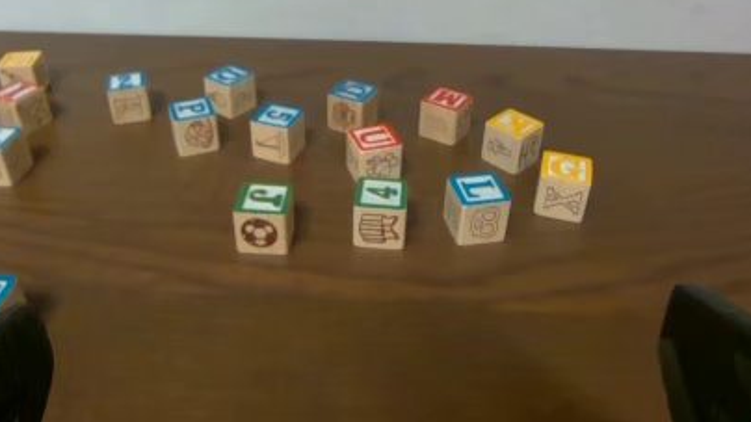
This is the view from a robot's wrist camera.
**Question:** Please estimate how far the block near (x=478, y=201) lies ahead of the gripper tips along its pointing axis. Round it. Reply in plain English.
**Answer:** About 23 centimetres.

**Question:** Distance of the cube near (x=279, y=123) from the lens? Round it. Reply in plain English.
**Answer:** About 42 centimetres.

**Question:** The cube near (x=279, y=123): left or right of the hand? Reply in plain English.
**Answer:** The answer is left.

**Question:** Quick one: is the block near (x=478, y=201) leftward of the tool tip? (yes/no)
**Answer:** No

